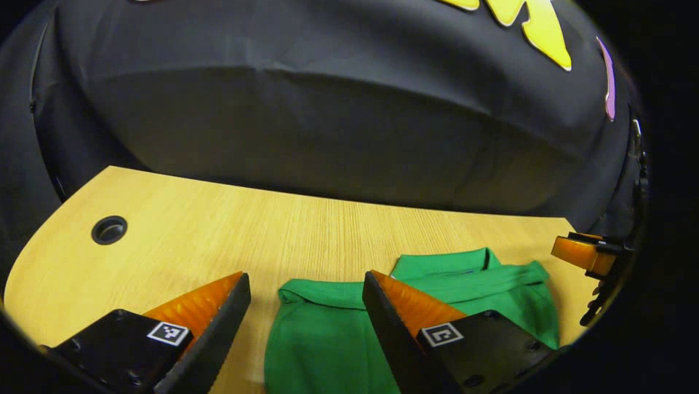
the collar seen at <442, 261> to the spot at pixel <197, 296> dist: 0.25m
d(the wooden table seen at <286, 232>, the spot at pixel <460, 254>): 0.22m
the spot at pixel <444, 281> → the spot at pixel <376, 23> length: 0.33m
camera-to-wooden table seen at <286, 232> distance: 0.25m
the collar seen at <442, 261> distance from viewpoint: 0.25m
